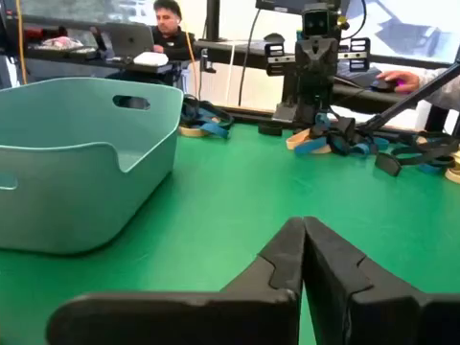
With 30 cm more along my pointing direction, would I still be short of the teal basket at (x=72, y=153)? no
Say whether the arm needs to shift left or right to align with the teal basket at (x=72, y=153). left
